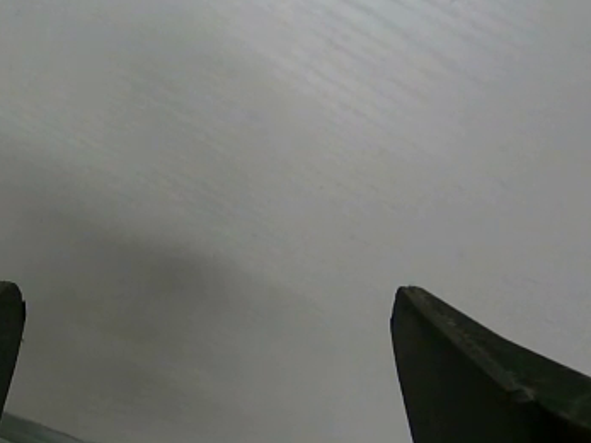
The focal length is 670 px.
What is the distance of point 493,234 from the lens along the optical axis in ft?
0.861

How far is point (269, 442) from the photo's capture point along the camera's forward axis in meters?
0.271

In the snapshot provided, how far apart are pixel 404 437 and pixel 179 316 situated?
107 millimetres

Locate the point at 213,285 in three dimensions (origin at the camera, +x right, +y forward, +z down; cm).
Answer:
(-3.1, 25.0, 2.4)

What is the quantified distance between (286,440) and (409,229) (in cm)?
9.9

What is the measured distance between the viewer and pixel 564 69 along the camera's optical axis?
0.250 m

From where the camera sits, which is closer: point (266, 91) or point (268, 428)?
point (266, 91)

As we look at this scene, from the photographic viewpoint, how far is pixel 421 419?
13.0 centimetres

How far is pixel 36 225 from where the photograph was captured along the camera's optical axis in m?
0.233

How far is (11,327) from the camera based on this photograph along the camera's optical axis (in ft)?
0.460

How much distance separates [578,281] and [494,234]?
0.042 m

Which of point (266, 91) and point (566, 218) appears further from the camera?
point (566, 218)

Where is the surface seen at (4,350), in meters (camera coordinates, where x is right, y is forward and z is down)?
(-0.061, 0.135, 0.027)

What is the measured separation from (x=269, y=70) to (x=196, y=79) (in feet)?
0.084

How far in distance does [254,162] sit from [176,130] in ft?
0.099

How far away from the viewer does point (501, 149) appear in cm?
25.4

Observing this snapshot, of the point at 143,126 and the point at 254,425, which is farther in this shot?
the point at 254,425

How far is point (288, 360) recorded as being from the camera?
10.33 inches

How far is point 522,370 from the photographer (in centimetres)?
9.8

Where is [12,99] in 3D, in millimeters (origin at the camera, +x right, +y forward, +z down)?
(-97, 220, -42)
